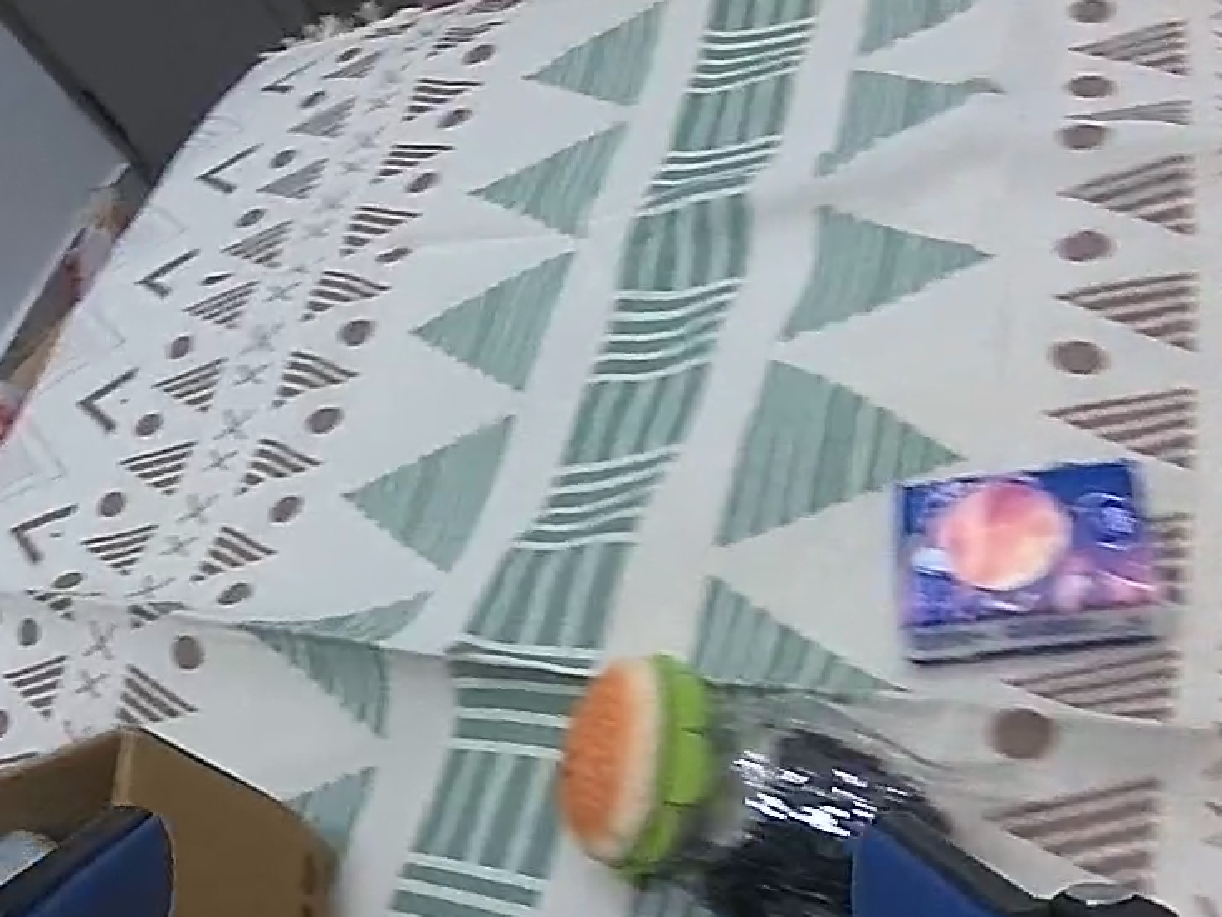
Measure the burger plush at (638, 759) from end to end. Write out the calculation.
Physical span ~ 5.8 cm
Opposite edges: (583, 850), (693, 672)
Span in the image = sqrt((693 - 583)**2 + (850 - 672)**2) = 209 px
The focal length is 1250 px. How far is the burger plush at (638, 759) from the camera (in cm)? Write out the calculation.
Distance = focal length * physical span / span in the image = 1250 * 5.8 / 209 = 34.7 cm
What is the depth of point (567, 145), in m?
0.56
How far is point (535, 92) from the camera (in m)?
0.59
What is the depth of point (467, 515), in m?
0.47
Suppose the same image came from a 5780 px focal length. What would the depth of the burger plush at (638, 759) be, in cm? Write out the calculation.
Distance = focal length * physical span / span in the image = 5780 * 5.8 / 209 = 160.4 cm
